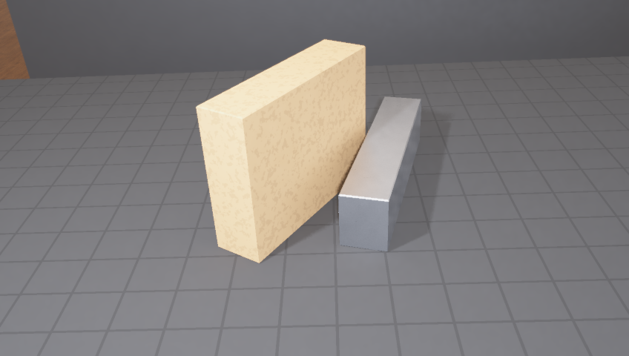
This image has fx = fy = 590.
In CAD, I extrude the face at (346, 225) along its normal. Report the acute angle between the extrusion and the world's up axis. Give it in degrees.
90 deg
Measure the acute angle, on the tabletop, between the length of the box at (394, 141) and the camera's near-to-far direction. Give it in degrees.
18 deg
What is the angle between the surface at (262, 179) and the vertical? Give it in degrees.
0 deg
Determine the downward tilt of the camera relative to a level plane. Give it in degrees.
31 deg
